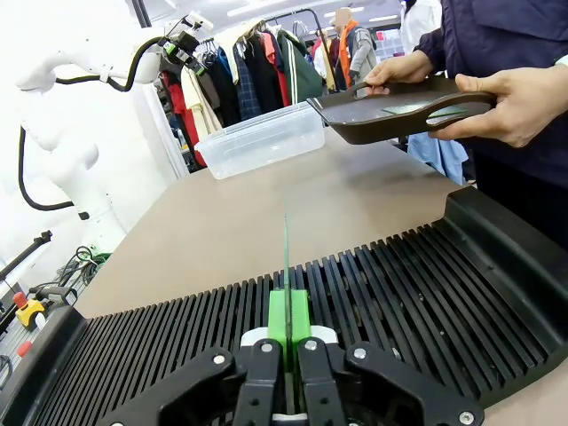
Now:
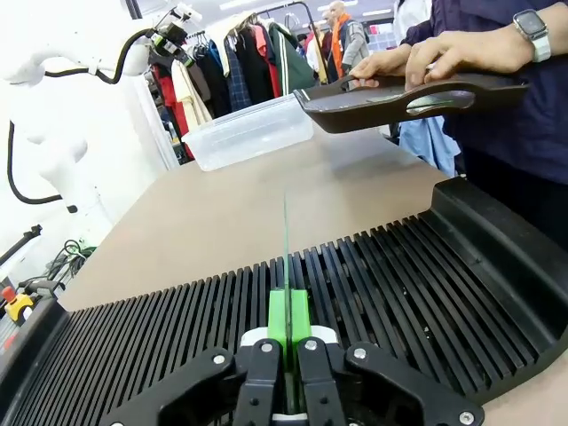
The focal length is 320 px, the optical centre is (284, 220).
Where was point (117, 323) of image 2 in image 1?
[138, 330]
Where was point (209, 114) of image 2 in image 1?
[219, 121]
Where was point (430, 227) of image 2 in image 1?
[444, 236]
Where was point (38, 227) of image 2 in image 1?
[48, 233]
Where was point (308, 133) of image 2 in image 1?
[319, 142]
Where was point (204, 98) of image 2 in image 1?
[213, 106]
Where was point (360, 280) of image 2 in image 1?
[379, 287]
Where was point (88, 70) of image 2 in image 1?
[99, 77]
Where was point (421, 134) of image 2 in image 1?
[429, 140]
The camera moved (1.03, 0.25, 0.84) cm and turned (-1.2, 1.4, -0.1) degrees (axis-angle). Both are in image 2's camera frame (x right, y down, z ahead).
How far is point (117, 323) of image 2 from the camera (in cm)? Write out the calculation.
Same point in image 1: (138, 330)
Lens distortion: too large to triangulate
Depth ≈ 26.5 cm
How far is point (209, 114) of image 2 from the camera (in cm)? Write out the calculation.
Same point in image 1: (219, 121)
Lens distortion: too large to triangulate
Depth ≈ 192.9 cm
